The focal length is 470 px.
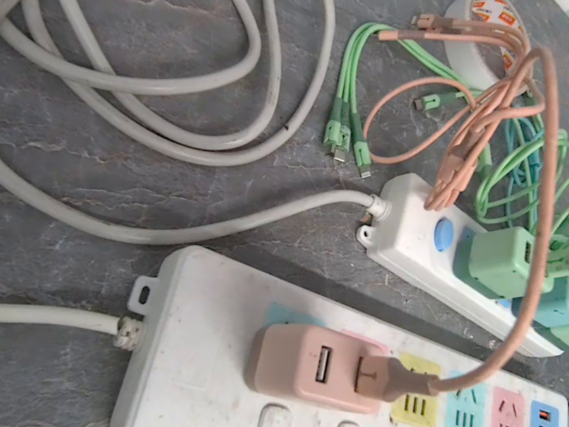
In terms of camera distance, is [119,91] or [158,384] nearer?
[158,384]

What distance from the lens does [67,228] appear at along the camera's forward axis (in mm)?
211

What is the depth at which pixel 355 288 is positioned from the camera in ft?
0.919

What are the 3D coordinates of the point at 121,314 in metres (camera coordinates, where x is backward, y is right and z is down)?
(-0.214, -0.069, 0.042)

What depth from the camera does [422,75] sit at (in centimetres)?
35.3

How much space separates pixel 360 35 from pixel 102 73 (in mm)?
174

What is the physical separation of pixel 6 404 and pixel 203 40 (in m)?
0.181

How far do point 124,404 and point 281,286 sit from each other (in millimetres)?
79

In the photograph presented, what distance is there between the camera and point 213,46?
0.872 feet

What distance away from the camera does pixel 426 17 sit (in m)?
0.352

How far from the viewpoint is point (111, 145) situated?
8.96 inches

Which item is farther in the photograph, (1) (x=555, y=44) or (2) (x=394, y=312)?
(1) (x=555, y=44)

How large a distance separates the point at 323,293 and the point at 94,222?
0.403 feet

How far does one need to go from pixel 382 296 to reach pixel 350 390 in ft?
0.397

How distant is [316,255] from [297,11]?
0.469 ft

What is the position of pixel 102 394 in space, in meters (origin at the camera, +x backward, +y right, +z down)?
(-0.203, -0.074, 0.070)

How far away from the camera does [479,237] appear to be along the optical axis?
0.908ft

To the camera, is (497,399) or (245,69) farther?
(497,399)

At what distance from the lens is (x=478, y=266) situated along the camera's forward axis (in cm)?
26.7

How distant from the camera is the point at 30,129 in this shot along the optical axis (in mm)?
213

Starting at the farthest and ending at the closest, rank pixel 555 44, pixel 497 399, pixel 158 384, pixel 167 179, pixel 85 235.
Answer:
pixel 555 44, pixel 497 399, pixel 167 179, pixel 85 235, pixel 158 384

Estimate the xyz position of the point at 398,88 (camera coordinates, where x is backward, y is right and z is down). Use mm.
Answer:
(-314, 78, -77)

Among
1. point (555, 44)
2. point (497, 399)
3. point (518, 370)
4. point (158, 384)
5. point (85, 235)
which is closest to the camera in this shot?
point (158, 384)
